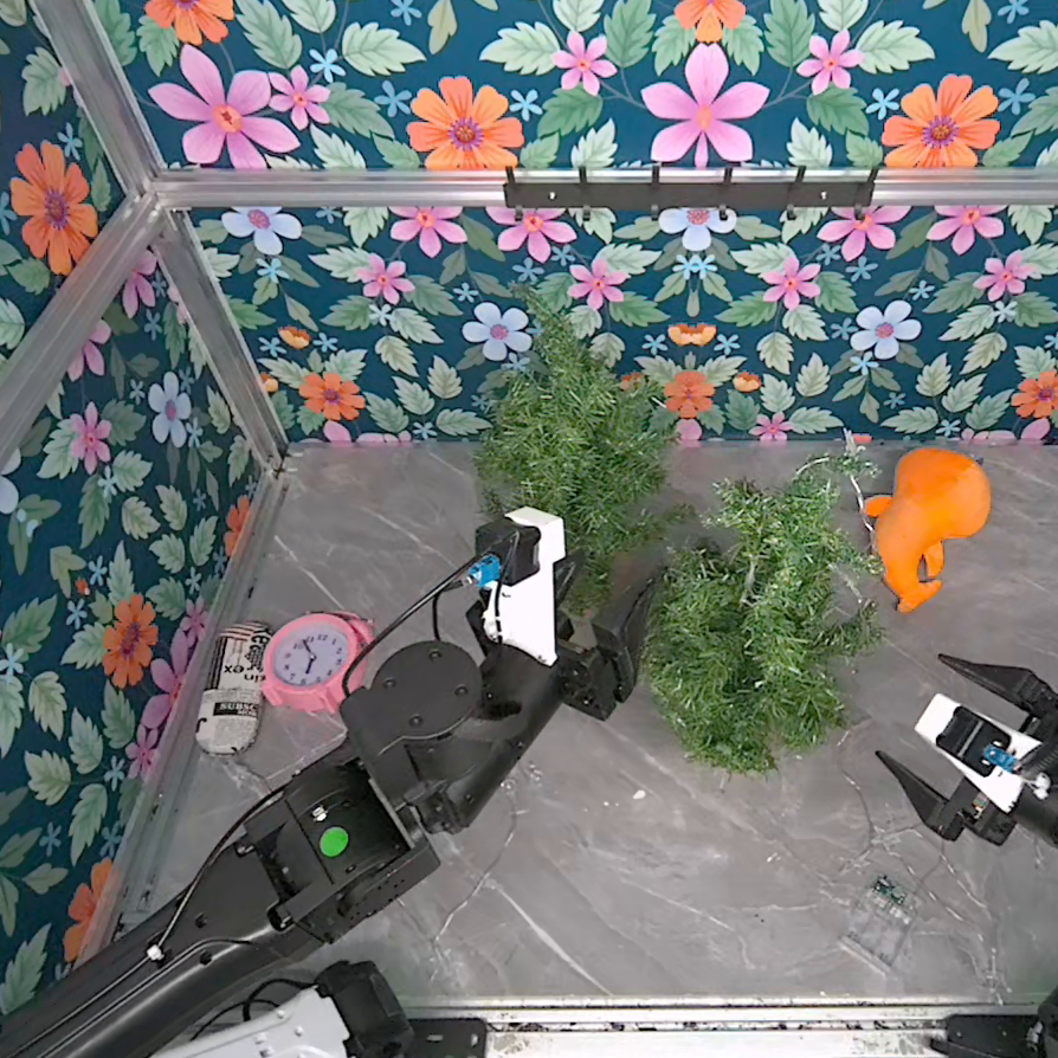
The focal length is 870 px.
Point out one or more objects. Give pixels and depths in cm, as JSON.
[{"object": "clear battery box", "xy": [234, 682], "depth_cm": 96.2}, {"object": "black coat hook rail", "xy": [585, 197], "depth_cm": 93.7}]
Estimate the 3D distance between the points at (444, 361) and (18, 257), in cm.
47.7
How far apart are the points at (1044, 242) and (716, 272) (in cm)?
38.7
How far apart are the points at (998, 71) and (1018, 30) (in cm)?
3.9
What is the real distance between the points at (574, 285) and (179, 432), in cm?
51.7
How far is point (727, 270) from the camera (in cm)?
105.2
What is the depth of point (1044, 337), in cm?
113.1
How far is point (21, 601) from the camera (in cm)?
79.6
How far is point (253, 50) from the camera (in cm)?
84.9
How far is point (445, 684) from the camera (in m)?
0.449
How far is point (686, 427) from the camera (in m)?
1.245
